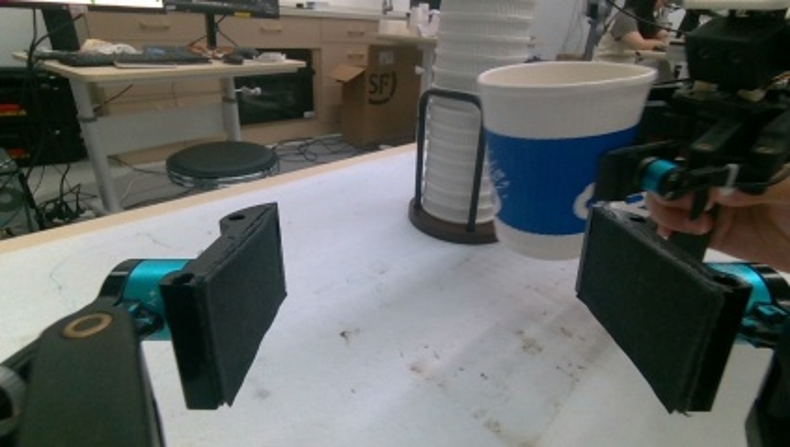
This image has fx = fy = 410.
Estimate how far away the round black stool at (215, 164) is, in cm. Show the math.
Actual span ≈ 30.3 cm
Opposite edges: (166, 164), (278, 164)
Apparent span = 278 - 166 = 112 px
Distance = focal length * actual span / apparent span = 410 * 30.3 / 112 = 110.9 cm
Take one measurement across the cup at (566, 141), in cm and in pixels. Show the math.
Actual span ≈ 10.8 cm
Opposite edges: (566, 62), (566, 257)
Apparent span = 257 - 62 = 195 px
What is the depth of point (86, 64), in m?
1.22
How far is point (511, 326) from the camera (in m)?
0.27
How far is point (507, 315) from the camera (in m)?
0.28
